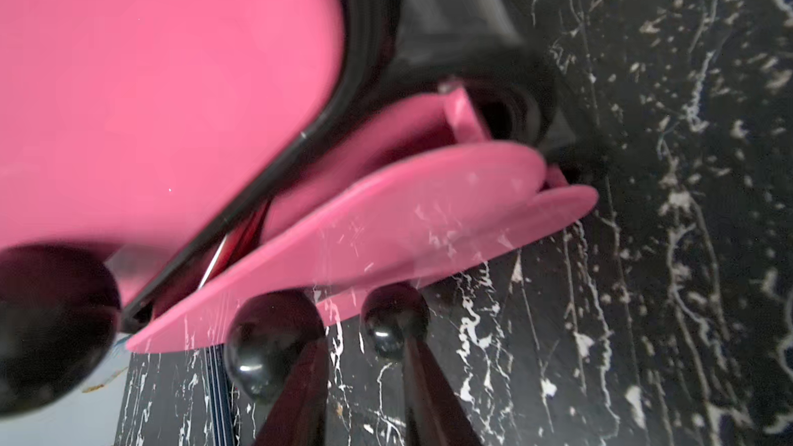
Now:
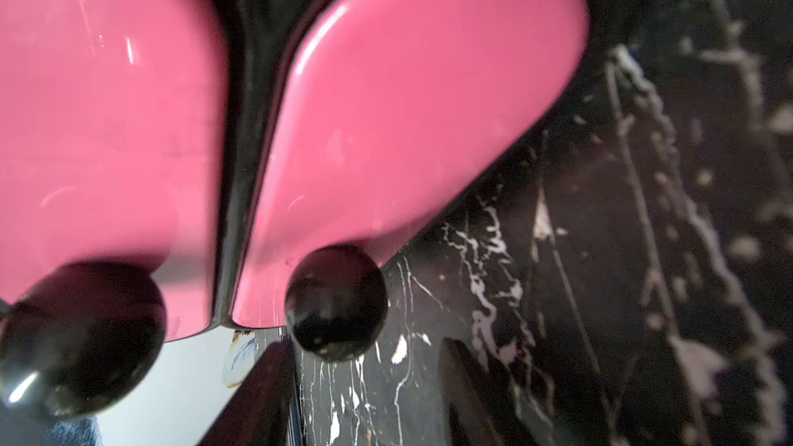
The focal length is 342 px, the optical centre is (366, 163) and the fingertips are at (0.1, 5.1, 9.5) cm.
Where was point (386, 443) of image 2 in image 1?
[361, 411]
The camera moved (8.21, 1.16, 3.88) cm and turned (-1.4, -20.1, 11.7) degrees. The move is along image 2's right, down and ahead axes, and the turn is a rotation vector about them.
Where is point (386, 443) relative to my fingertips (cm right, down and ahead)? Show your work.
Match in image 1: (361, 411)
Lens distortion: small
Without the rotation = (361, 411) rotated by (1.4, 20.1, -11.7) degrees = (539, 402)
Shift in x = 539 - 386 = 153 px
Pixels from centre = 539 - 366 = 173 px
Depth = (focal length × move right - pixels from centre × move ahead) / shift = (342 × 8.21 - 173 × 3.88) / 153 = (2807.82 - 671.24) / 153 = 2136.58 / 153 = 14.0 cm
Right of the camera ≈ 0.8 cm
Down from the camera ≈ 10.7 cm
From the fingertips = (right, down, depth) - fingertips = (0.8, 10.7, 14.0) - (0.1, 5.1, 9.5) = (0.7, 5.6, 4.5) cm
Between the fingers? no
